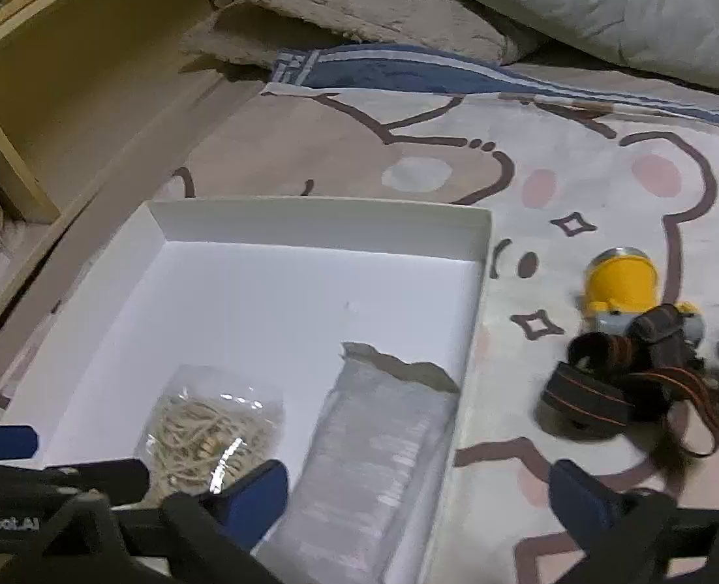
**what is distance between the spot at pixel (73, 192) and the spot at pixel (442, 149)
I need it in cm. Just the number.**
48.8

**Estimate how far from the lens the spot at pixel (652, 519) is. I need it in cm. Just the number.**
6.8

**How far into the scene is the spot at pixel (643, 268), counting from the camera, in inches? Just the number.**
10.4

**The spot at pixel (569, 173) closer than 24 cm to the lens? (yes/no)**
no

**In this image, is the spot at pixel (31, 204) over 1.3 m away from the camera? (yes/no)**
no

